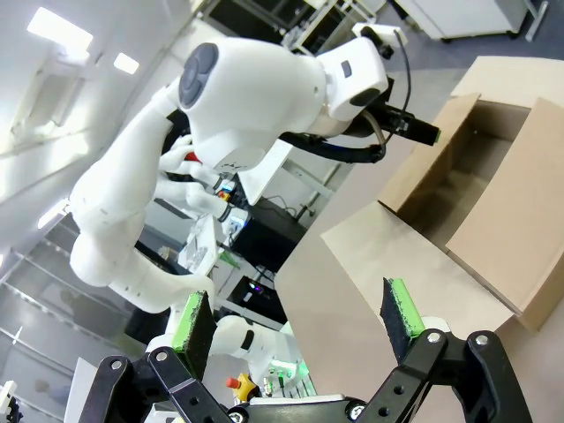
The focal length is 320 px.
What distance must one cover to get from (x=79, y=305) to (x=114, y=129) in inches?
111.40

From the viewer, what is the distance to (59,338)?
257.4 cm

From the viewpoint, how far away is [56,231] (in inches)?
146.25

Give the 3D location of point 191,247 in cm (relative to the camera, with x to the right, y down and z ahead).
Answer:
(-69.8, 27.9, 241.0)

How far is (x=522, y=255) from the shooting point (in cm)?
28.2

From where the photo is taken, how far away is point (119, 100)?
3.961 m

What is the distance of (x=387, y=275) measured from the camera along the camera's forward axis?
44.1 cm

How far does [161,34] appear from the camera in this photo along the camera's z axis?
153.65 inches

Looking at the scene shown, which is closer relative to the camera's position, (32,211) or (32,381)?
(32,381)

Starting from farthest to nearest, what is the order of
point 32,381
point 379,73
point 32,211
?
point 32,211 → point 32,381 → point 379,73

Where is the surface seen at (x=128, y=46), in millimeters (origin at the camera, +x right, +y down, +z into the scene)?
(-1754, -1900, 3043)

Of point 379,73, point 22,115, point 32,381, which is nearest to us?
point 379,73

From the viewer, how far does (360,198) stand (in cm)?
80.5

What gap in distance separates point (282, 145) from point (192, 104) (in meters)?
1.508

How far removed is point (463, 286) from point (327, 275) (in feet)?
1.447

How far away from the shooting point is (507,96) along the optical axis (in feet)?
1.289

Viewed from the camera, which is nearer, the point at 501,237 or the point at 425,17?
the point at 501,237

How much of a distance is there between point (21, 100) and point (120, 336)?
108.75 inches

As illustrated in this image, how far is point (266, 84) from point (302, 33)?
4645 millimetres

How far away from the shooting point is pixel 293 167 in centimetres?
183.0

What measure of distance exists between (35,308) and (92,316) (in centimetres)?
72.2

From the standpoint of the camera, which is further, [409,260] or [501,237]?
[409,260]

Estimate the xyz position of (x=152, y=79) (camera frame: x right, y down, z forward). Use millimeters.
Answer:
(-2127, -2170, 4678)
